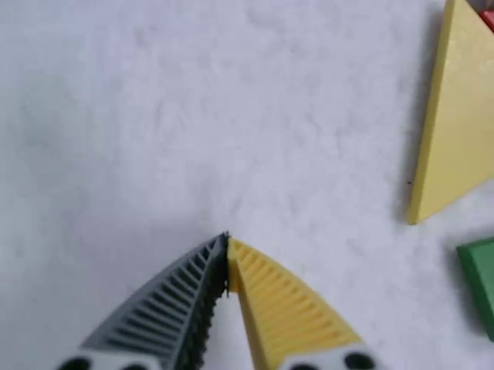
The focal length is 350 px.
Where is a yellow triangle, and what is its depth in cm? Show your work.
Position in the image: (457, 148)
Edge pixels: (449, 202), (482, 20)
Apparent size = sqrt((482 - 449)^2 + (202 - 20)^2) = 185 px
Real size: about 7.3 cm
Depth = focal length * real size / apparent size = 350 * 7.3 / 185 = 13.8 cm
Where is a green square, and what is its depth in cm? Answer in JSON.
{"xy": [475, 254], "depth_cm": 12.1}
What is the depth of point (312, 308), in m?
0.092
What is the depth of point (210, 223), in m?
0.138
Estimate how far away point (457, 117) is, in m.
0.129
